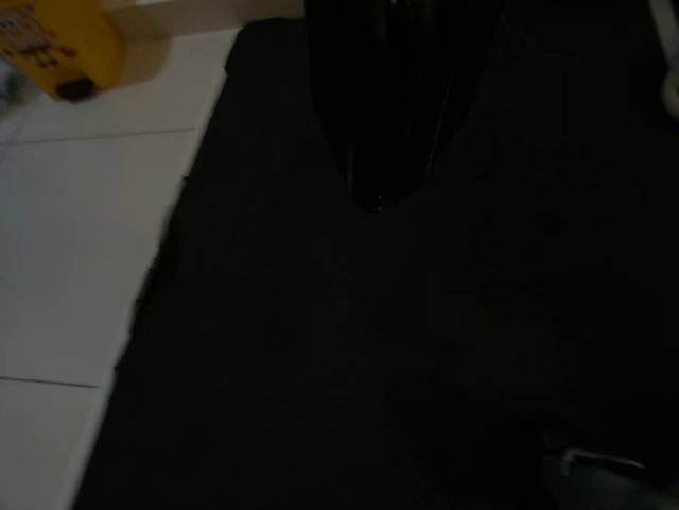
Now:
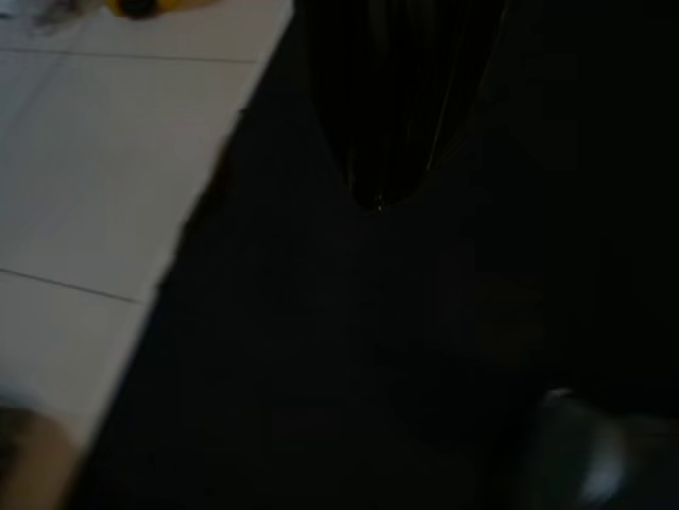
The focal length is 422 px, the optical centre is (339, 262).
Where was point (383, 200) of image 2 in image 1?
on the gripper
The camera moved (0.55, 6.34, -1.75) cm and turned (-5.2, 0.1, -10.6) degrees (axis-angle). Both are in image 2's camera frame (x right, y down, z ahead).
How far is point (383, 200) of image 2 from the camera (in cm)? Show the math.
Match in image 1: it moves with the camera, so can't triangulate
Estimated depth: about 10.4 cm
